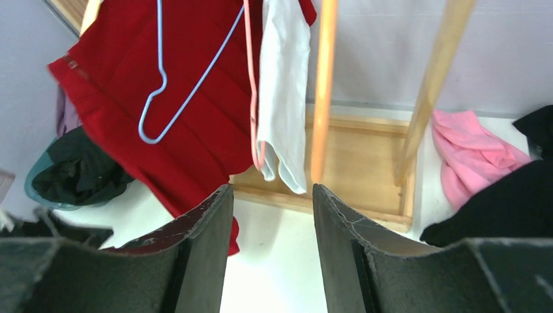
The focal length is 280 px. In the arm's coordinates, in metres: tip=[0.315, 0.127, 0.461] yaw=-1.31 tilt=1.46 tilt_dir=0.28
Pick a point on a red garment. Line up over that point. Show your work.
Red garment: pixel (106, 74)
Where the gripper would land: (326, 295)
Offset right in the picture ≈ -0.201 m
Offset up in the picture ≈ 0.183 m
Picture right, in the arm's axes = (cos(yaw), sin(yaw)) = (cos(-1.31), sin(-1.31)) = (0.258, -0.966)
Picture up, in the arm's axes = (-sin(yaw), cos(yaw)) = (0.966, 0.258)
Move = offset right * picture right + offset up * picture up = -0.201 * (0.258, -0.966) + 0.183 * (0.966, 0.258) = (0.125, 0.241) m
Target = tip + move = (0.315, 0.127) + (0.125, 0.241) = (0.440, 0.368) m
Distance to move = sqrt(0.125^2 + 0.241^2) = 0.271 m
Already lined up (within 0.02 m)? 0.271 >= 0.02, so no
